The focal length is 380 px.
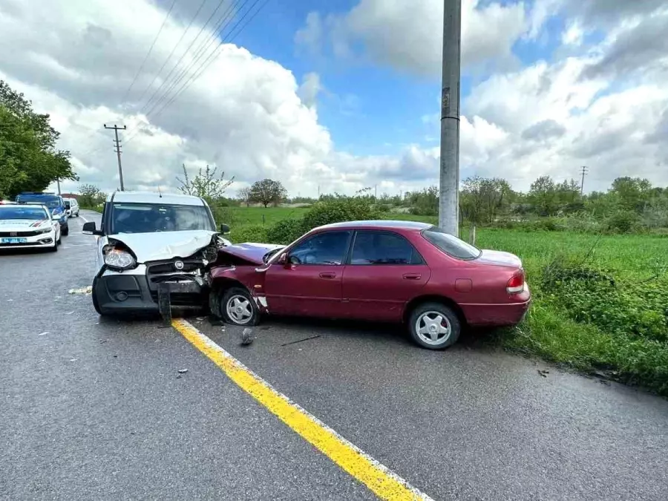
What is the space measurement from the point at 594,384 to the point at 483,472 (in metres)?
1.84

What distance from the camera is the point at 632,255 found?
10.8 metres

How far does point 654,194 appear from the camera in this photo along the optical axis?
37.3 m

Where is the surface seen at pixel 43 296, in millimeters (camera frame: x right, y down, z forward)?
(-4971, 792, 6961)

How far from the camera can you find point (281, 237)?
13119 millimetres

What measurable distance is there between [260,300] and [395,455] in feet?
9.91

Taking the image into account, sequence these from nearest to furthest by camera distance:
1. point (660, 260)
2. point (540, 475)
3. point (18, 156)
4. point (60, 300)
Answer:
1. point (540, 475)
2. point (60, 300)
3. point (660, 260)
4. point (18, 156)

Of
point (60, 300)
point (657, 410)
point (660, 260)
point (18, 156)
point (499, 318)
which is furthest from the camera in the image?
point (18, 156)

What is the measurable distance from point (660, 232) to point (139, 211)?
33158 millimetres

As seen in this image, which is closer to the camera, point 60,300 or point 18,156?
point 60,300

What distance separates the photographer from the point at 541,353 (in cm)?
395

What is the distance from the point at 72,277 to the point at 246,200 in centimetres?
4229

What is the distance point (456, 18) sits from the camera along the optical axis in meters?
5.81

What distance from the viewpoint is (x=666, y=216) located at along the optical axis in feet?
92.7

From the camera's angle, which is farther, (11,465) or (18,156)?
(18,156)

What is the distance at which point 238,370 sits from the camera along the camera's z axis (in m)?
3.78

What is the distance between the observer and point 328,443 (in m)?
2.56

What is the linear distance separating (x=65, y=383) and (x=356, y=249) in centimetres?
310

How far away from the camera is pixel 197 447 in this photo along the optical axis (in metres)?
2.57

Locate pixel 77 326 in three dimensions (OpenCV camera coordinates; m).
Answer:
(-3.34, 1.00, 5.28)

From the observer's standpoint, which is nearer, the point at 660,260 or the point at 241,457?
the point at 241,457

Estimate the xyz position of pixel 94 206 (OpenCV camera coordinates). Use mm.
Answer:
(-43411, -8023, 73144)

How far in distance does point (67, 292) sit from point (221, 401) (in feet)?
18.3
